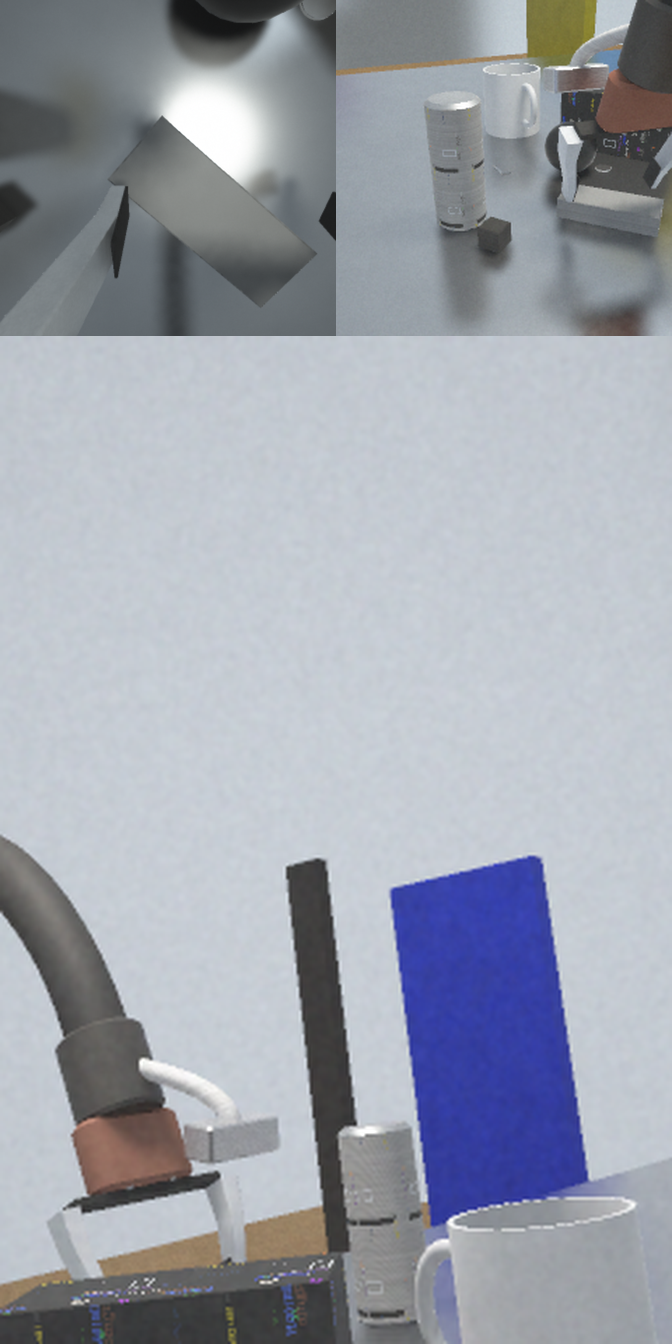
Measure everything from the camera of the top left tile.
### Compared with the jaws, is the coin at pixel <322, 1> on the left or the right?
right

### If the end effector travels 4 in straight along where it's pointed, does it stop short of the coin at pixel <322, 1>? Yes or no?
no

